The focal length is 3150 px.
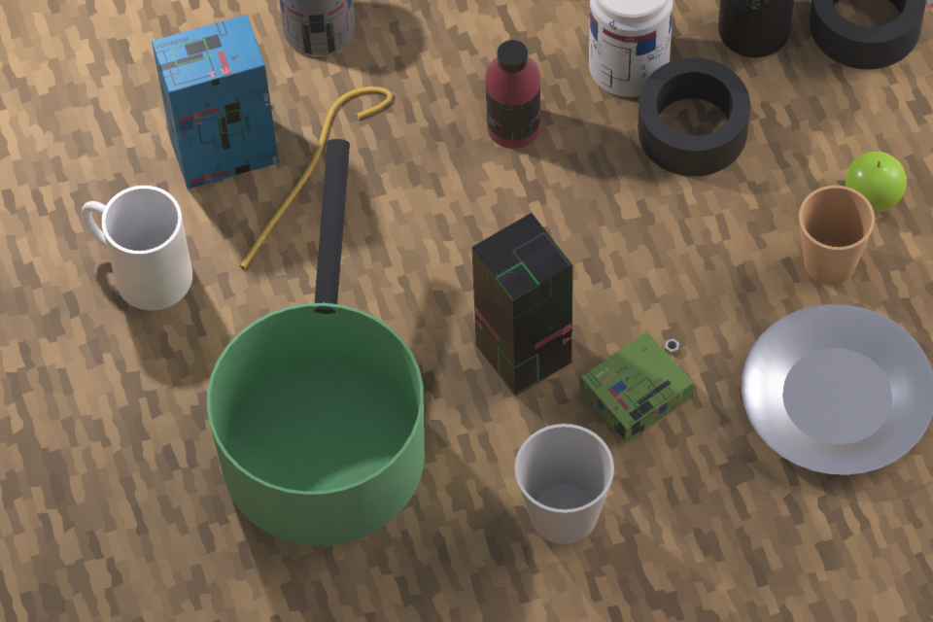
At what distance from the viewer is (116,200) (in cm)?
302.2

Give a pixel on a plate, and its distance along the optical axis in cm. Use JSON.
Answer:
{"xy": [838, 389], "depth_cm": 301.8}

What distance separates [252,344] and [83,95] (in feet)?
1.31

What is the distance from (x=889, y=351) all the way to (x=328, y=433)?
1.789ft

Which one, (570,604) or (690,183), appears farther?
(690,183)

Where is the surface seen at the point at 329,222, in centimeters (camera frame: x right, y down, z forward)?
(-12.9, -8.4, 297.7)

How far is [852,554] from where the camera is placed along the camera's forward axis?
2.94m

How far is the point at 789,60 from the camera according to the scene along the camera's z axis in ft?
10.54

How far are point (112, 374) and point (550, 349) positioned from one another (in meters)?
0.43

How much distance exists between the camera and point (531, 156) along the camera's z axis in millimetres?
3161

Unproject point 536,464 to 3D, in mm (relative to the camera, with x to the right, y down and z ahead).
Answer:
(66, 142, 2931)

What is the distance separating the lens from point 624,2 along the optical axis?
307.7cm

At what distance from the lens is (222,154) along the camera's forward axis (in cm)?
311.7

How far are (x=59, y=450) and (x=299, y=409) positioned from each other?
9.14 inches

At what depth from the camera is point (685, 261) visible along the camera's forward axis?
10.159ft

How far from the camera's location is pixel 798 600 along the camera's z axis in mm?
2914
